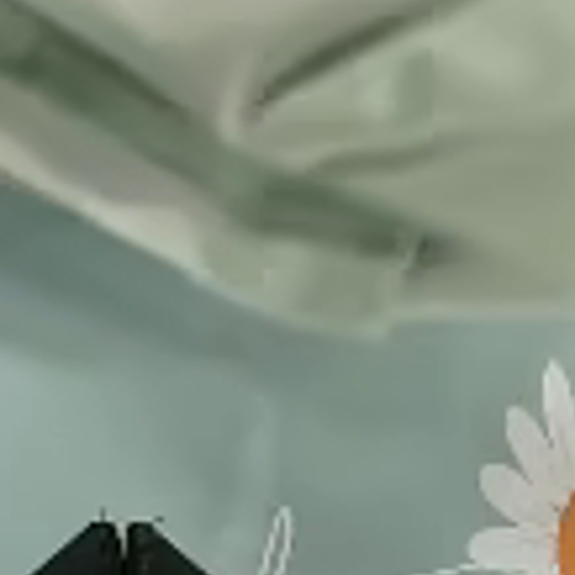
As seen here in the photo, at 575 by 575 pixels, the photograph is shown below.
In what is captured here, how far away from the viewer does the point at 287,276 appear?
332 mm

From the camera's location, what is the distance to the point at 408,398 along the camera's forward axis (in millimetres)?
361

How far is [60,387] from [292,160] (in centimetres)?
9.0

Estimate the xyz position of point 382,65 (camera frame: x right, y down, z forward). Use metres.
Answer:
(0.025, -0.060, 0.356)

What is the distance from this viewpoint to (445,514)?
37.0cm

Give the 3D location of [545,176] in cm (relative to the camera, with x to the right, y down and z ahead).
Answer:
(7.8, -3.3, 40.1)

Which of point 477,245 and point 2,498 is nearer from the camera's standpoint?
point 2,498

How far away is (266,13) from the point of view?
0.329m

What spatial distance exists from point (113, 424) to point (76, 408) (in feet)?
0.036

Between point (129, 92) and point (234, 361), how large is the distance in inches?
2.82

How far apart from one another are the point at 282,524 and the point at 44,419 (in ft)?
0.255

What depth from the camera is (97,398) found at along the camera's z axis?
0.293 m

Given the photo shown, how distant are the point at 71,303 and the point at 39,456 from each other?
0.036 m

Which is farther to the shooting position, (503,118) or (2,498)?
(503,118)

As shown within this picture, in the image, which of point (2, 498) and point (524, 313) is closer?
point (2, 498)

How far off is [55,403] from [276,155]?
0.091m

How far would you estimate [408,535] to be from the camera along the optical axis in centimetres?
36.1

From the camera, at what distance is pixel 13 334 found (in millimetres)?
279

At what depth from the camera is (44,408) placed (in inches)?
11.16

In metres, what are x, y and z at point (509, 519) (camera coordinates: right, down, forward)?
(0.067, 0.070, 0.389)

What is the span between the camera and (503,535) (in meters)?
0.387
